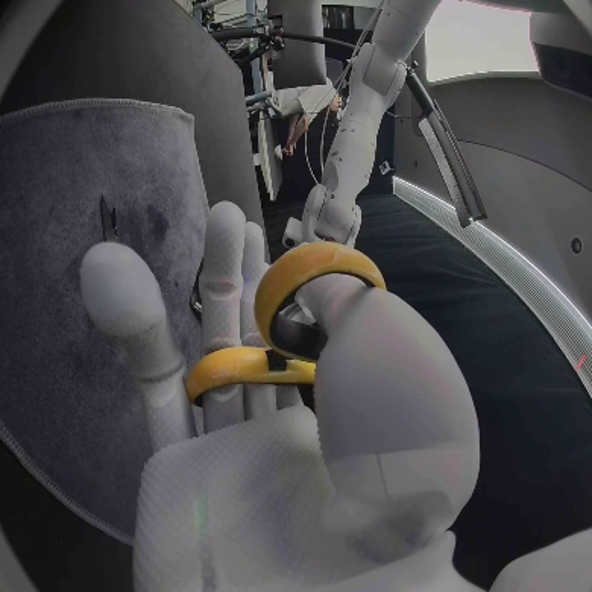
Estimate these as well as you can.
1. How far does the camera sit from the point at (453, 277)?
Approximately 1.29 m
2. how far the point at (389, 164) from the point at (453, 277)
Approximately 1.98 m
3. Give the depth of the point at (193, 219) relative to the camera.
Approximately 0.26 m
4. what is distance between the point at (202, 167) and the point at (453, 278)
Approximately 1.66 m
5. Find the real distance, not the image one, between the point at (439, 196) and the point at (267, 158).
Approximately 1.93 m
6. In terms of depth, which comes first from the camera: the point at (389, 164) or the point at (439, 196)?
The point at (439, 196)
